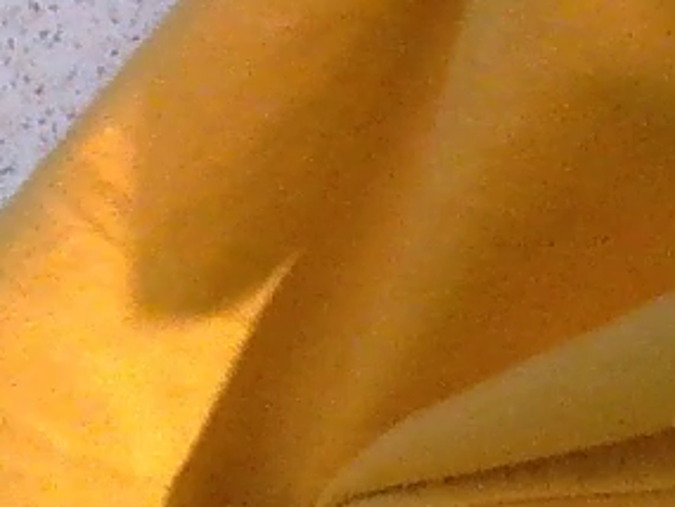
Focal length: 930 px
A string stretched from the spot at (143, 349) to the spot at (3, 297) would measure 1.7 centimeters.
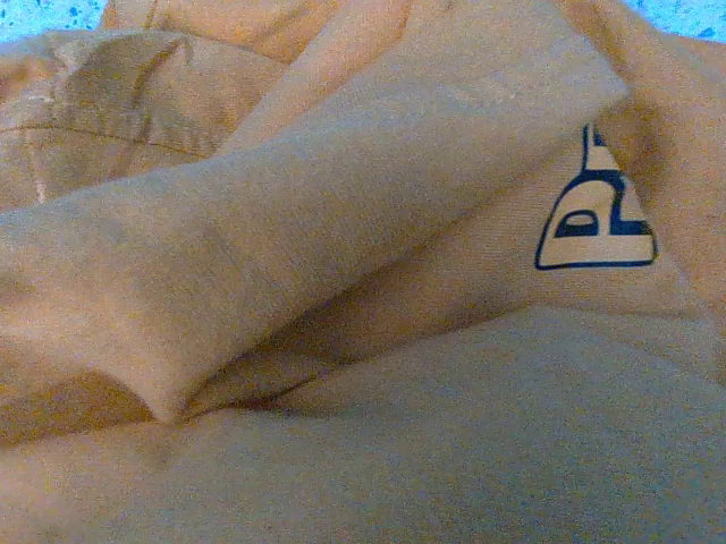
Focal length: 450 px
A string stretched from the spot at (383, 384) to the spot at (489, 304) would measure 3.1 centimeters.
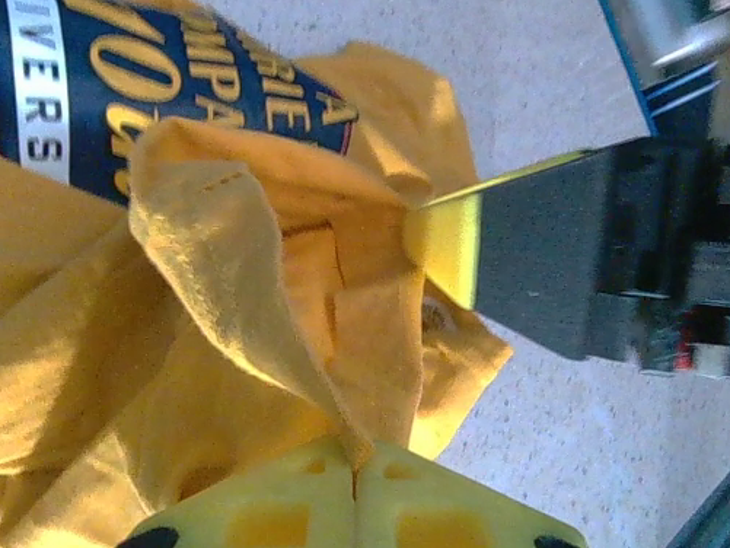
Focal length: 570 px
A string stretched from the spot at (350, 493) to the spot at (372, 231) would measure 12.4 centimeters.
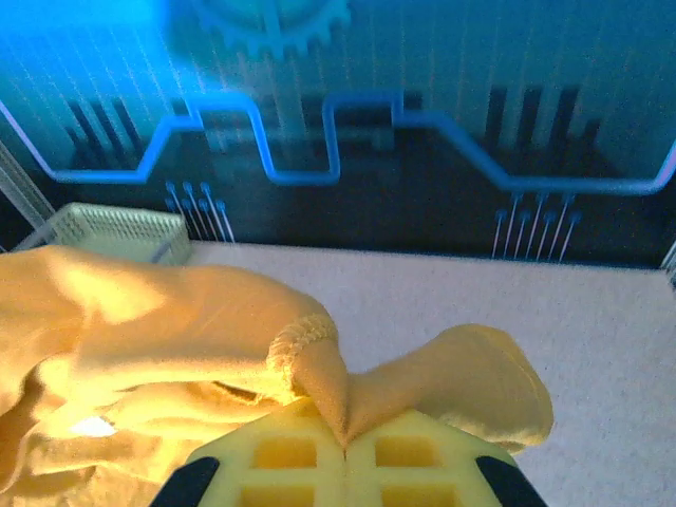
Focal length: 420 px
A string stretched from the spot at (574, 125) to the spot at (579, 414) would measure 37.4 centimeters.
